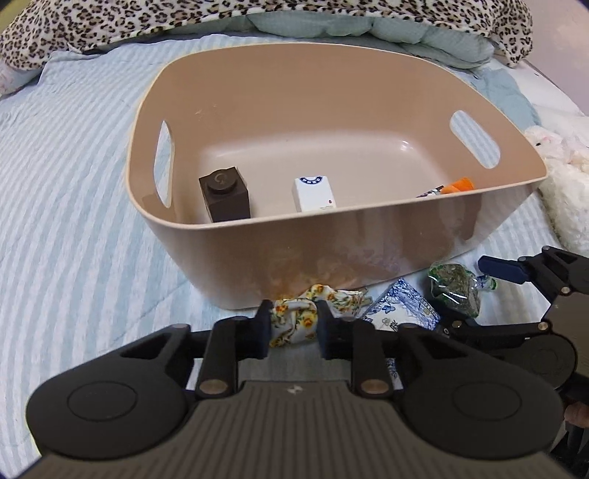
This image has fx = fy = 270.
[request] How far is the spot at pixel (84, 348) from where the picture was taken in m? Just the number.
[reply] 0.152
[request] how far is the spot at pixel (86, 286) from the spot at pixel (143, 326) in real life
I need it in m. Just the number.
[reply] 0.067
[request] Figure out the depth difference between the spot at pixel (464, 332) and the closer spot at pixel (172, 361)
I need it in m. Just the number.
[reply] 0.074
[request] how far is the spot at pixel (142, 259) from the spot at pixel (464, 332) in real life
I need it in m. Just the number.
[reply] 0.241
